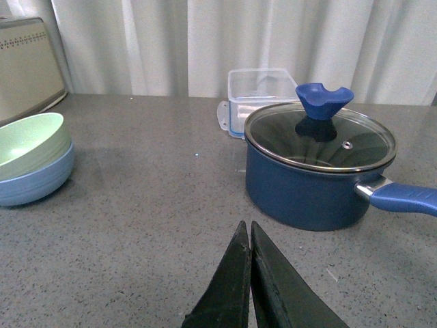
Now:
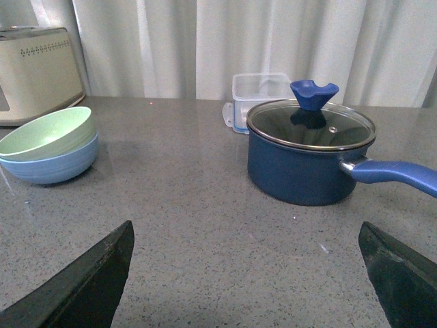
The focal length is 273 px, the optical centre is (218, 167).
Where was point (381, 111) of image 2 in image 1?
[388, 111]
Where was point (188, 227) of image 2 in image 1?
[177, 262]
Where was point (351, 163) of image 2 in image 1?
[368, 186]
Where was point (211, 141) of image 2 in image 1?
[204, 148]
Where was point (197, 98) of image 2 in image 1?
[190, 95]
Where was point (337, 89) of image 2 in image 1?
[352, 96]
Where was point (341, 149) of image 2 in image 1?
[357, 170]
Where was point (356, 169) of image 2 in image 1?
[377, 196]
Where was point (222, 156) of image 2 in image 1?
[216, 166]
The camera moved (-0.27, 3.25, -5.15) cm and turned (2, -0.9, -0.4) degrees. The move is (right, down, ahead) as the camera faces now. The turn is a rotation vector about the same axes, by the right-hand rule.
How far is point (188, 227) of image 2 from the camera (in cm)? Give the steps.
In image 1: (177, 262)
Lens distortion: small
Corrected for the turn = (177, 262) rotated by (-2, 0.9, 0.4) degrees = (180, 272)
Parallax in y = 272 − 227 = 45 px
Pixels from centre = 272 − 167 = 105 px
Depth = (focal length × move down − pixels from centre × move ahead) ÷ parallax = (273 × 3.25 − 105 × (-5.15)) ÷ 45 = (887.25 − (-540.75)) ÷ 45 = 1428 ÷ 45 = 31.7 cm
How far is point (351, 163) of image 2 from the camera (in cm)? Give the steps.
In image 1: (368, 186)
Lens distortion: small
Corrected for the turn = (368, 186) rotated by (-2, 0.9, 0.4) degrees = (374, 197)
Parallax in y = 197 − 163 = 34 px
Pixels from centre = 197 − 167 = 30 px
Depth = (focal length × move down − pixels from centre × move ahead) ÷ parallax = (273 × 3.25 − 30 × (-5.15)) ÷ 34 = (887.25 − (-154.5)) ÷ 34 = 1041.75 ÷ 34 = 30.6 cm
